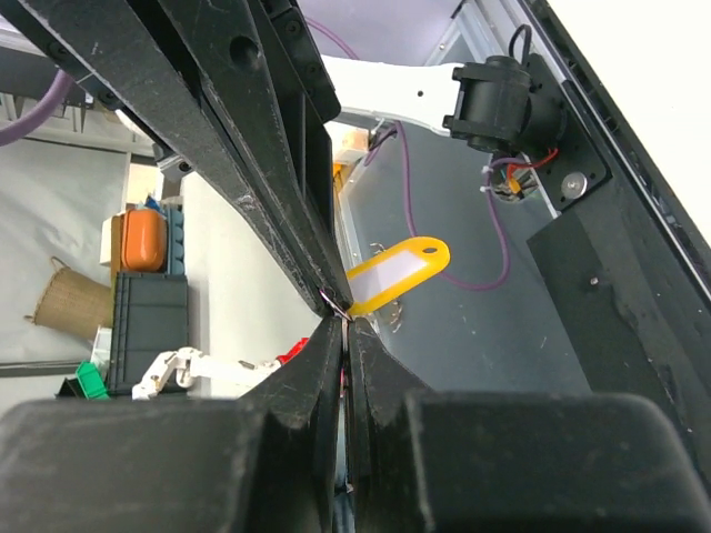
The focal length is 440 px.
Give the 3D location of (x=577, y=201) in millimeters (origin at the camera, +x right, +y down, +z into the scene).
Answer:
(244, -69, 474)

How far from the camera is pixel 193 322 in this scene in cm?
235.1

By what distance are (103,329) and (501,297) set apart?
2062 millimetres

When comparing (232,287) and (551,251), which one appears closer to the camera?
(551,251)

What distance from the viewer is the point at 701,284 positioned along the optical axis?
0.37 meters

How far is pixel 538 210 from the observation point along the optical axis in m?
0.52

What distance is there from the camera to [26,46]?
22.40 inches

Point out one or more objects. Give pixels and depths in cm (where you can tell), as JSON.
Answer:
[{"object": "yellow tag", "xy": [396, 272], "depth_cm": 15.5}, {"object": "ring", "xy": [341, 308]}]

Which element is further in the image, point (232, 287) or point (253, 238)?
point (253, 238)

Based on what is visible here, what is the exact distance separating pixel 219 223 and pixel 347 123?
6.975ft

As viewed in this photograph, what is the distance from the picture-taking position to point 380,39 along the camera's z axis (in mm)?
692

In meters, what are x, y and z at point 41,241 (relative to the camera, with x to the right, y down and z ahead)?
(-1.789, -0.136, 2.484)

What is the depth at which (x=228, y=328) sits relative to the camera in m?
2.42

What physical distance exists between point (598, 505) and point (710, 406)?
0.44m

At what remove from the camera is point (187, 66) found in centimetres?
11.8

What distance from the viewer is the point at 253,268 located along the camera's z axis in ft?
8.81

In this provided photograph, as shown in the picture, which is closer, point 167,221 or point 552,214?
point 552,214

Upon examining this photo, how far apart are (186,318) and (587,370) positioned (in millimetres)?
2100
